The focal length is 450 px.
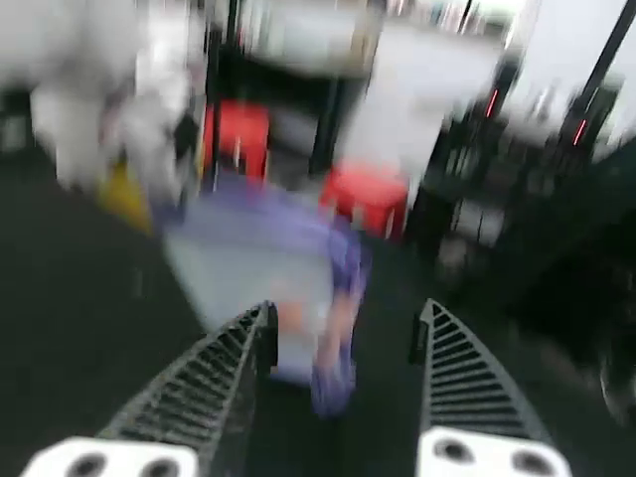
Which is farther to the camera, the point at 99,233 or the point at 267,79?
the point at 267,79

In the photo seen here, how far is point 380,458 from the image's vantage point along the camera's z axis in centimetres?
35.1

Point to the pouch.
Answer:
(262, 263)

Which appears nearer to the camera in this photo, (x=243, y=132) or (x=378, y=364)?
(x=378, y=364)

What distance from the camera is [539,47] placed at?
1.88m

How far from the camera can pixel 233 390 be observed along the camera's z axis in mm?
94

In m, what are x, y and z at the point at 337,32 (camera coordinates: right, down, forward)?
(0.129, -1.055, 2.375)

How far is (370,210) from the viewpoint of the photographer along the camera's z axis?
5.597 feet

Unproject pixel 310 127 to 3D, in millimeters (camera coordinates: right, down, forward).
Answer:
(-13, -583, 2491)

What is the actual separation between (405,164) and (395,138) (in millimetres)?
151

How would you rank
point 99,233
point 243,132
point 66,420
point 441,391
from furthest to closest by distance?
point 243,132, point 99,233, point 66,420, point 441,391

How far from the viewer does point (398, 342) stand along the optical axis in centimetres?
46.1

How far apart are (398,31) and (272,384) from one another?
7.362ft

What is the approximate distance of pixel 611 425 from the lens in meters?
0.42

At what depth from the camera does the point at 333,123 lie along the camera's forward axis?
8.030 feet

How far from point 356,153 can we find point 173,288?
2.26 m

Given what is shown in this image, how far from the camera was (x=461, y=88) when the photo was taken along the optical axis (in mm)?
2119

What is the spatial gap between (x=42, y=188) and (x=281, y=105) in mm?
2026
